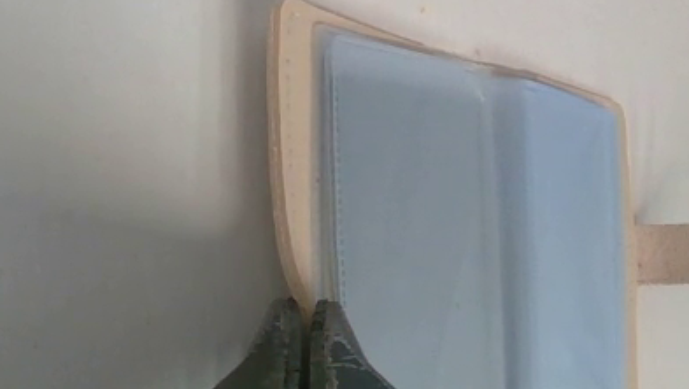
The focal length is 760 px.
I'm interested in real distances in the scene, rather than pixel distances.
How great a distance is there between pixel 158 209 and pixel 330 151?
39mm

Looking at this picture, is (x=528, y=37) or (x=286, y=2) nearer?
(x=286, y=2)

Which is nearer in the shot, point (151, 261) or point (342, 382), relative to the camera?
point (342, 382)

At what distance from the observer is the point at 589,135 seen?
0.226 m

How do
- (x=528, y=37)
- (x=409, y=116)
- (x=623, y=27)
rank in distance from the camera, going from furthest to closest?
1. (x=623, y=27)
2. (x=528, y=37)
3. (x=409, y=116)

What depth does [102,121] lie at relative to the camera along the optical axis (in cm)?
13.0

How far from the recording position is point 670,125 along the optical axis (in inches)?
11.41

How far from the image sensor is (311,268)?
0.149 meters

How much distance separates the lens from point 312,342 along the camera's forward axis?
0.396 ft

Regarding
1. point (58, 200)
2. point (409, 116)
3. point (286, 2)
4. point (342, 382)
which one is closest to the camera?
point (342, 382)

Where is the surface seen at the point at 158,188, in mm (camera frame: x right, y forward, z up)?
(-34, 137, 1)

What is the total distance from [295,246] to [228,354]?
0.025m

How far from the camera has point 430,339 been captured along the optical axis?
175 mm

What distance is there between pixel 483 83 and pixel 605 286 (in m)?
0.079

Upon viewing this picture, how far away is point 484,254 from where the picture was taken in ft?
0.620

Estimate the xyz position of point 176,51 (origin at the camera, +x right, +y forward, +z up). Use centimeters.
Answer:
(-3.2, 14.2, 2.7)

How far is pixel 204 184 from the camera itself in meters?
0.144

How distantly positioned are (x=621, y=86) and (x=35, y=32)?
8.00 inches

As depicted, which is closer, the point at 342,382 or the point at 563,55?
the point at 342,382

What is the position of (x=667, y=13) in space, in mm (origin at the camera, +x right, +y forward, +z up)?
(121, 291, 68)

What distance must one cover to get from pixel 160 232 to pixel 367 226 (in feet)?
0.152

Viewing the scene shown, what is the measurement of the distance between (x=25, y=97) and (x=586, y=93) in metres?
0.167

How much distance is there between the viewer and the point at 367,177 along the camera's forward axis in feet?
0.536
